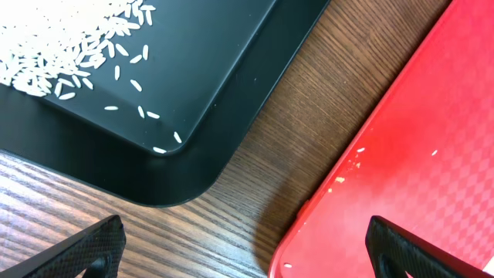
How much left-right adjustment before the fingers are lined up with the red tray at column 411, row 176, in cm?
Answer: Roughly 13.5 centimeters right.
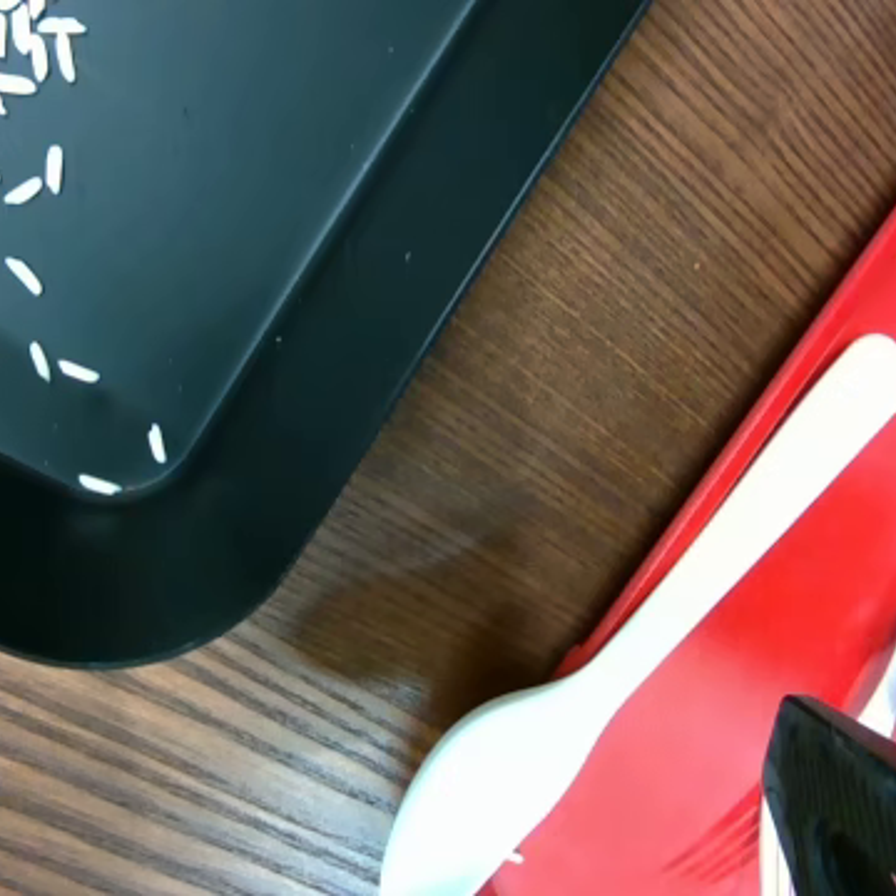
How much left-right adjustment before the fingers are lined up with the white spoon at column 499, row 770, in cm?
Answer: Roughly 2.2 centimeters right.
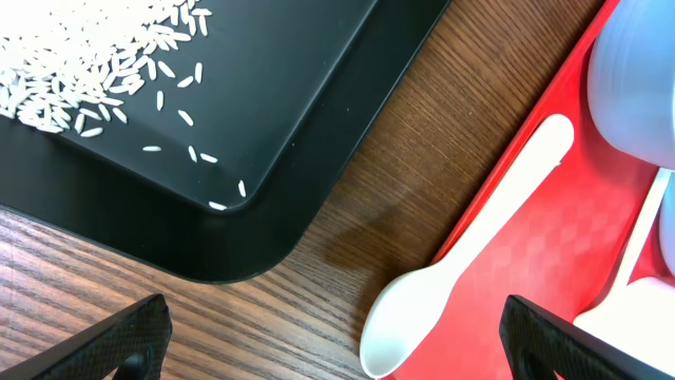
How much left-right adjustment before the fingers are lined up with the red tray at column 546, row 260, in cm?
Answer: Roughly 12.8 centimeters right.
